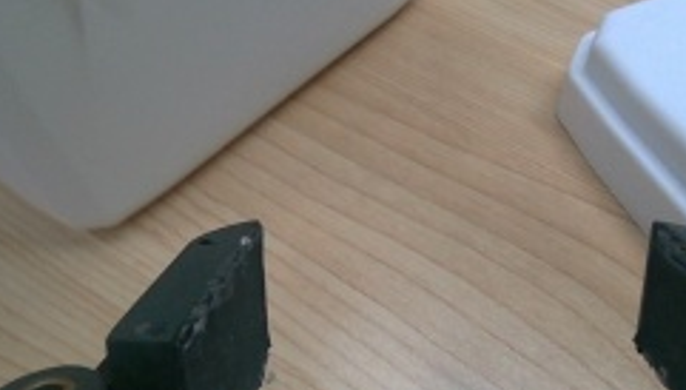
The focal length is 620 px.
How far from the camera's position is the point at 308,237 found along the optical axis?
17.1cm

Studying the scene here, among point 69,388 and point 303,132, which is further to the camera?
point 303,132

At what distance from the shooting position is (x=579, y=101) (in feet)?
0.57

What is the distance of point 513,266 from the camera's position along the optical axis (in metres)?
0.16

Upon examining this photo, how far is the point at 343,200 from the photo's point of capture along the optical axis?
17.8 centimetres

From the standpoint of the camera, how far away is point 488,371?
0.455 feet

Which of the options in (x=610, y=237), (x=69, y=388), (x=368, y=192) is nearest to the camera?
(x=69, y=388)

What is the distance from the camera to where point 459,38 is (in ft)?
0.73

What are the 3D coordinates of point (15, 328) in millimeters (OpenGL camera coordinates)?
(-83, -34, -163)

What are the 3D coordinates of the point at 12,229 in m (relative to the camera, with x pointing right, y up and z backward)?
(-0.094, -0.010, -0.186)

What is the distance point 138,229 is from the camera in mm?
180

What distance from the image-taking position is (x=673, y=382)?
0.270 ft

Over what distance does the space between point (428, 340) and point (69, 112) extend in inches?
3.83

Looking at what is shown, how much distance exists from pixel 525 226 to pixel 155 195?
0.10 meters

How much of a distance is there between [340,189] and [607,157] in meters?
0.08

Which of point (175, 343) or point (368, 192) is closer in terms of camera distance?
point (175, 343)

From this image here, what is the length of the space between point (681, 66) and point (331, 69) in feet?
0.36

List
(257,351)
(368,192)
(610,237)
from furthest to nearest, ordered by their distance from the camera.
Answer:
(368,192) > (610,237) > (257,351)

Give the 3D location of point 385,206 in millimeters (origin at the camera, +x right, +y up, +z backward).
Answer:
(13, -3, -175)

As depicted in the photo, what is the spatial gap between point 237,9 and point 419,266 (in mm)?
83

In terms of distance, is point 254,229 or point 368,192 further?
point 368,192

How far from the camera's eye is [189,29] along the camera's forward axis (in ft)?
0.52

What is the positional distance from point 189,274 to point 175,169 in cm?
10.2
